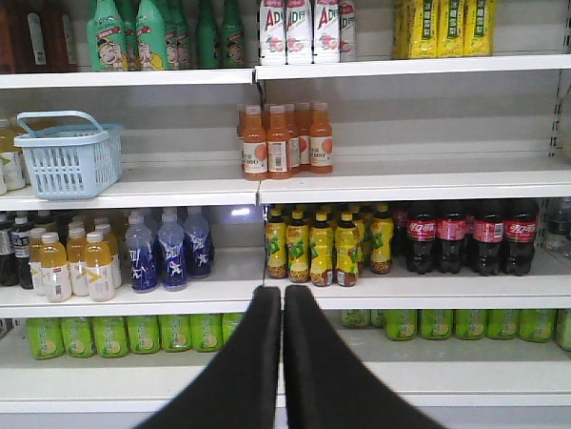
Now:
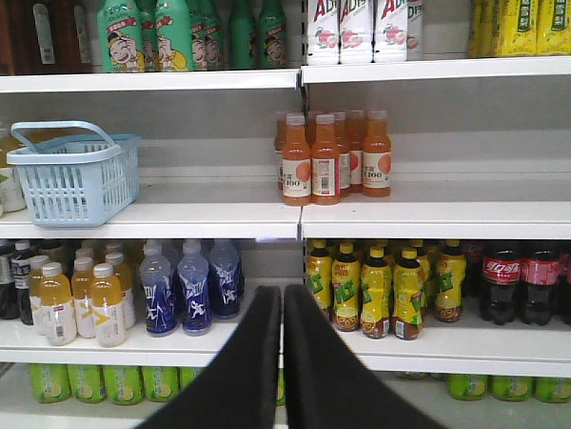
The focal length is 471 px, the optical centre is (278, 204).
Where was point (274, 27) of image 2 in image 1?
[234, 34]
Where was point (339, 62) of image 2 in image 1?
[286, 63]
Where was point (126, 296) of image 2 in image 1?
[114, 260]
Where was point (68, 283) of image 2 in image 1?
[64, 249]
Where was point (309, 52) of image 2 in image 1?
[262, 55]
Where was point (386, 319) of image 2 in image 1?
[330, 271]
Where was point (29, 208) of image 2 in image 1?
[33, 183]
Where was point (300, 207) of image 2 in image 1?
[258, 181]
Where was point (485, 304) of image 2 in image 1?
[410, 258]
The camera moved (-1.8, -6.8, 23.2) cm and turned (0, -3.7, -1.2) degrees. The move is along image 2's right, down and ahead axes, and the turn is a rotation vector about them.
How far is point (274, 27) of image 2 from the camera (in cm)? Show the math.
Same point in image 1: (234, 34)
Lens distortion: small
Without the rotation = (234, 34) rotated by (0, 3.7, 1.2) degrees = (268, 34)
Shift in y = 34 - 27 = 7 px, too small to triangulate
Depth by eye: about 109.4 cm
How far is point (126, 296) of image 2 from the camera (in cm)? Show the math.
Same point in image 1: (114, 260)
Lens distortion: small
Without the rotation = (114, 260) rotated by (0, 3.7, 1.2) degrees = (146, 256)
Shift in y = 256 - 296 = -40 px
Pixels from centre = 256 - 204 = 52 px
Depth = (focal length * move down - pixels from centre * move ahead) / shift = (471 * (-6.8) - 52 * 23.2) / (-40) = (-3202.8 - 1206.4) / (-40) = -4409.2 / (-40) = 110.2 cm
